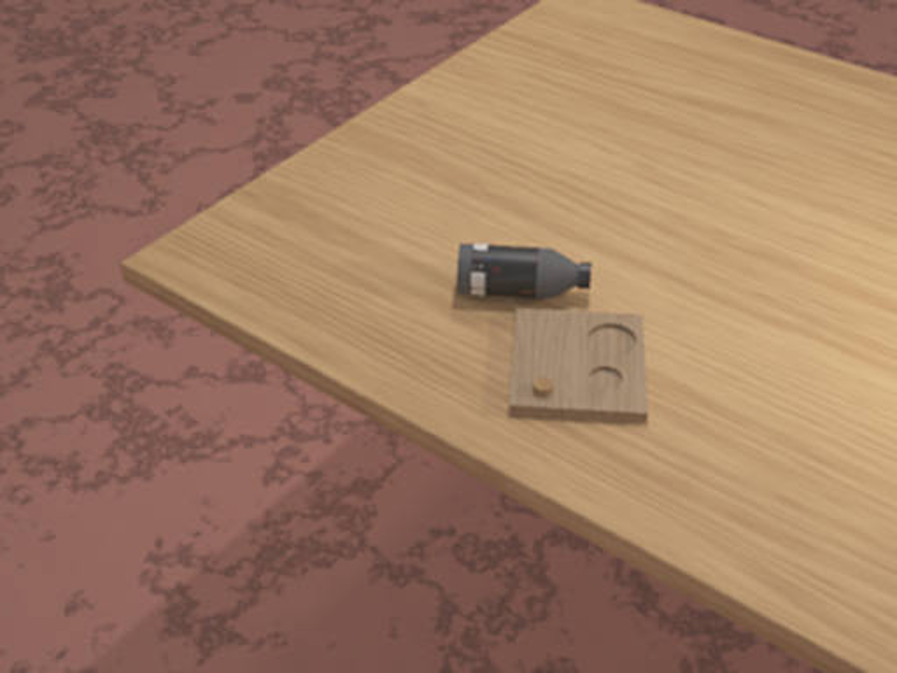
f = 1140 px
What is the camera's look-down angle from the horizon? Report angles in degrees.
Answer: 41
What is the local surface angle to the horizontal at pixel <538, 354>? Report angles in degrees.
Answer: 0
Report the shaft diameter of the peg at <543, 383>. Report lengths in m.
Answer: 0.020
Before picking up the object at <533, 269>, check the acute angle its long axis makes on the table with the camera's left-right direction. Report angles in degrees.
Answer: 6
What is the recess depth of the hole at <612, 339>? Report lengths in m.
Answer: 0.006
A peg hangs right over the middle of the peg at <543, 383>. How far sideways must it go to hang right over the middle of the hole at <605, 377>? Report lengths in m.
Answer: 0.068
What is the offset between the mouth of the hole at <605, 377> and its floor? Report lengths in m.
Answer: 0.005
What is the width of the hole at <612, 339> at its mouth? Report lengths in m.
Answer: 0.052
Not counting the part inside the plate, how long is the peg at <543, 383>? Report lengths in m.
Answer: 0.009
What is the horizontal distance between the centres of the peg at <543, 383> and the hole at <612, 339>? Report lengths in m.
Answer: 0.110
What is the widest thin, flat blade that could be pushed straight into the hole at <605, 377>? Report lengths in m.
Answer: 0.034
